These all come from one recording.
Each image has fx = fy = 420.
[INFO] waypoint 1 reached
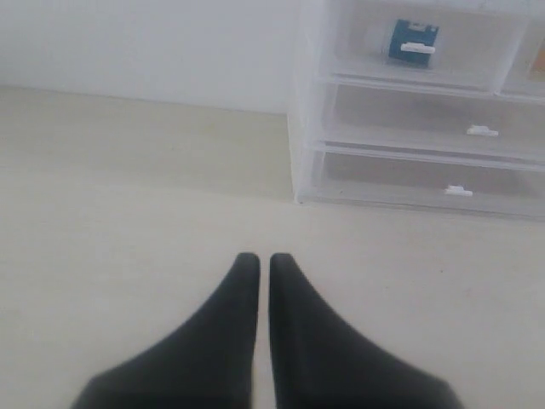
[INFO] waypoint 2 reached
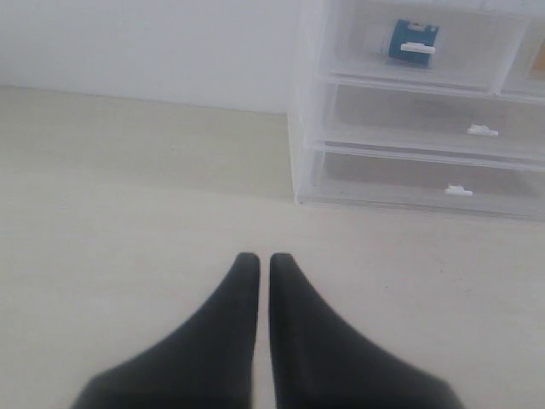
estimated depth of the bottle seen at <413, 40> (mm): 397
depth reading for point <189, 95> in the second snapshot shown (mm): 671
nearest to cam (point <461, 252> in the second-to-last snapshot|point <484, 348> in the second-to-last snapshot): point <484, 348> in the second-to-last snapshot
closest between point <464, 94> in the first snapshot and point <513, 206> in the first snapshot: point <464, 94> in the first snapshot
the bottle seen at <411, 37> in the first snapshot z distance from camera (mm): 396
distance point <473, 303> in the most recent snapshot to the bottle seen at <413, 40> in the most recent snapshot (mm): 244
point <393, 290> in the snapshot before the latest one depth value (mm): 371
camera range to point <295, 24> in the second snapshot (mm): 604
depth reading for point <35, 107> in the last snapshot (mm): 616
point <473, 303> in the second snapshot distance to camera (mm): 367
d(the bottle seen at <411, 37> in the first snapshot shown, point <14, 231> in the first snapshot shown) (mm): 408
